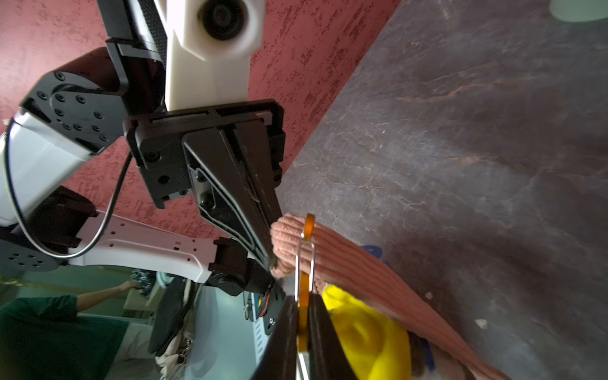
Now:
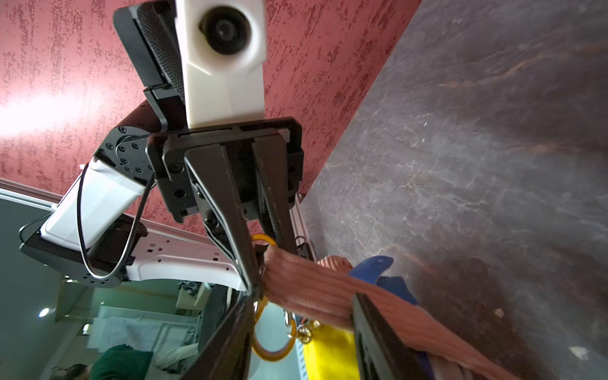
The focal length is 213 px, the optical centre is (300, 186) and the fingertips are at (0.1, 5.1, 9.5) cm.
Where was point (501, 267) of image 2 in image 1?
[433, 258]
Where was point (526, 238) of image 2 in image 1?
[453, 234]
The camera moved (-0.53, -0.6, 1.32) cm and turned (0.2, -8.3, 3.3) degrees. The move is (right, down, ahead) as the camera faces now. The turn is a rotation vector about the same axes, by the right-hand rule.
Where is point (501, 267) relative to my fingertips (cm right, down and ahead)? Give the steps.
Same point in image 1: (433, 258)
Lens distortion: small
With the camera's turn undone = (433, 258) rotated by (-0.2, 8.3, -3.3) degrees = (485, 257)
Shift in x = 485 - 501 = -16 px
Pixels from centre = 485 - 300 = 185 px
Depth = (focal length * move right - pixels from centre * move ahead) / shift = (213 * (-0.53) - 185 * 1.32) / (-16) = (-112.89 - 244.2) / (-16) = -357.09 / (-16) = 22.3 cm
Right of the camera: about 21.1 cm
Down from the camera: about 8.0 cm
Offset = (right, down, depth) - fingertips = (21.1, 8.0, 22.3) - (0.1, 5.1, 9.5) = (21.0, 2.9, 12.8) cm
Would the fingertips close on that exact spot? no
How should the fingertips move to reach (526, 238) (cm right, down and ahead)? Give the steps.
Same point in image 1: (453, 234)
Lens distortion: small, but non-square pixels can throw off triangulation
Estimated depth: about 20.5 cm
Right of the camera: about 21.9 cm
Down from the camera: about 4.7 cm
Offset = (right, down, depth) - fingertips = (21.9, 4.7, 20.5) - (0.1, 5.1, 9.5) = (21.8, -0.4, 11.0) cm
Would the fingertips close on that exact spot? no
